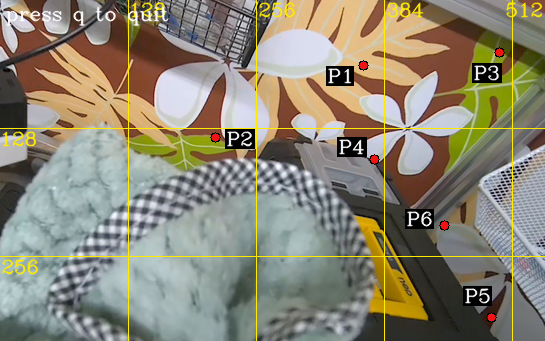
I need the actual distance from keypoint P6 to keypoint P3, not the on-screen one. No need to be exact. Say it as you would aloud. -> twenty-three centimetres
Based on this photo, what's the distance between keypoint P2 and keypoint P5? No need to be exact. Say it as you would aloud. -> forty-two centimetres
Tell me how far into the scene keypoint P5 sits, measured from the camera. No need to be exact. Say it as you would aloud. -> fifty centimetres
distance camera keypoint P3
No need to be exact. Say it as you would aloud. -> fifty-four centimetres
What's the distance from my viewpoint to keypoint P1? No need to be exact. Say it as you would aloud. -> fifty-four centimetres
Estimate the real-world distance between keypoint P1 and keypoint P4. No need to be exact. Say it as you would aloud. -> twelve centimetres
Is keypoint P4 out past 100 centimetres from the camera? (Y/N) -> N
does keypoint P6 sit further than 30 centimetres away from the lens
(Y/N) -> Y
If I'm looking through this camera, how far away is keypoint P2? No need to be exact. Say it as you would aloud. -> sixty centimetres
